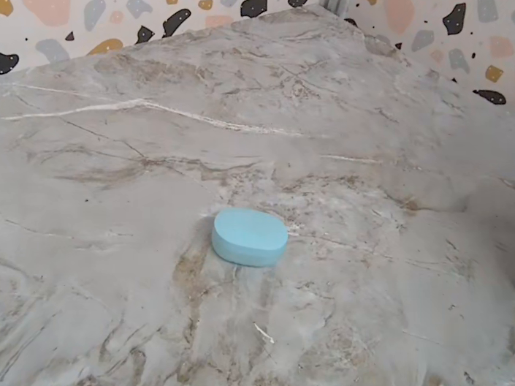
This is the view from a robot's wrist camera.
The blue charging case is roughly 6 cm across.
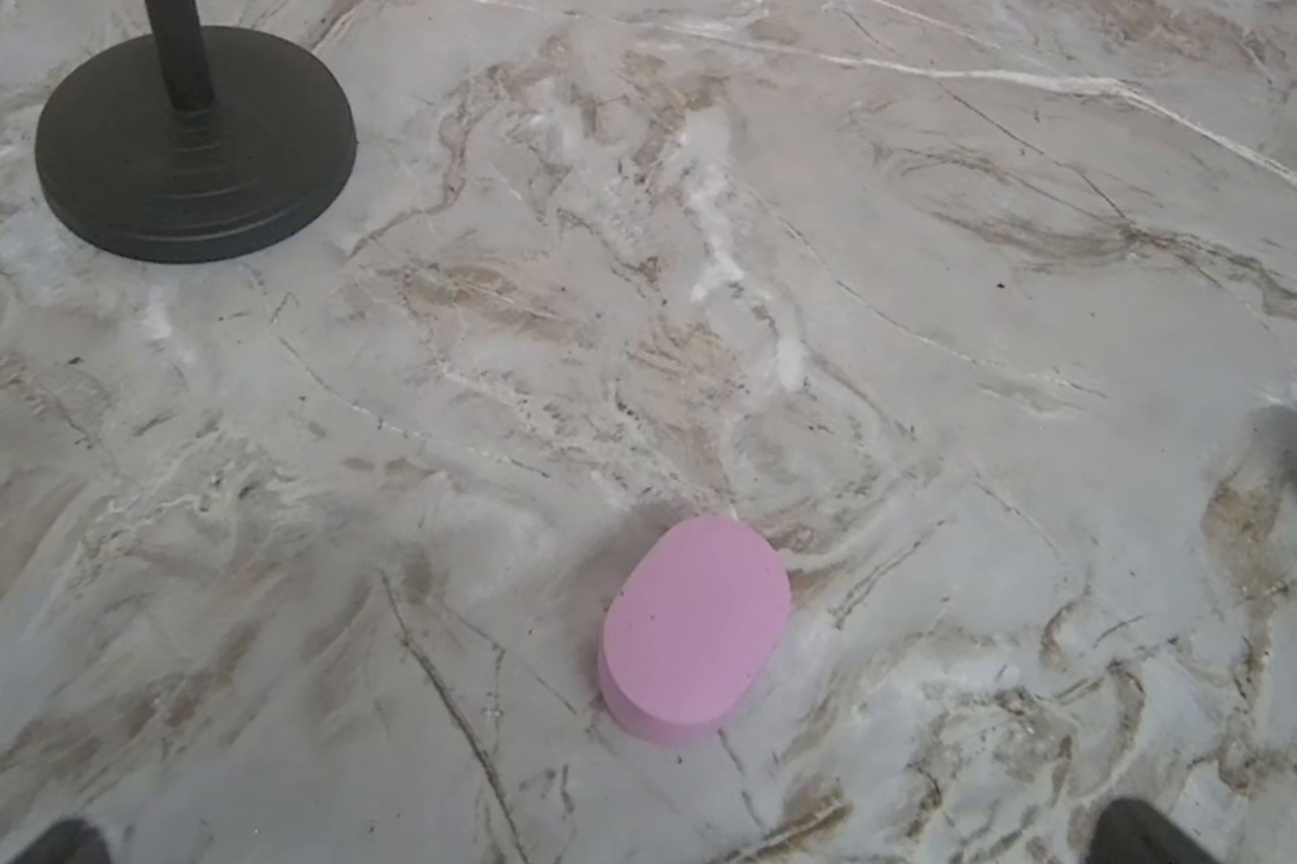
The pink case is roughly 4 cm across.
